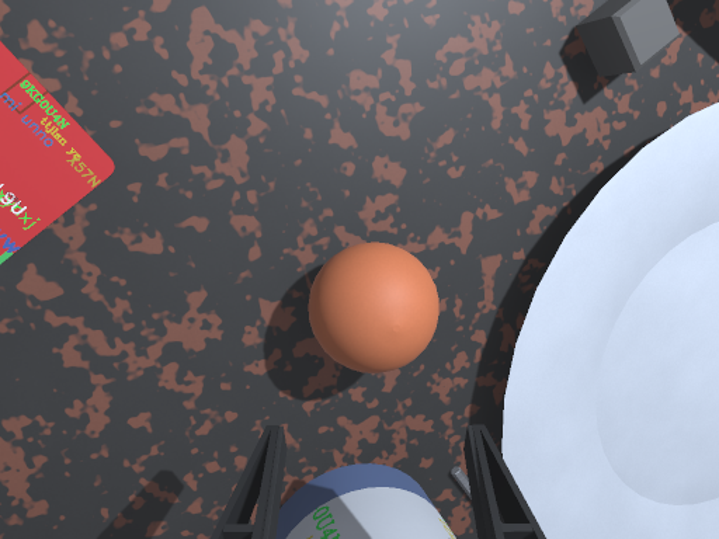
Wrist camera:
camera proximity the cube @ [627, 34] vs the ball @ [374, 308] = ball
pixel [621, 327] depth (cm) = 22
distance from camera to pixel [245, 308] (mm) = 181
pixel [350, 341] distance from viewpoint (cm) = 16
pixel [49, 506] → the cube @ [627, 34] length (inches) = 9
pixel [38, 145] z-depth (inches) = 6
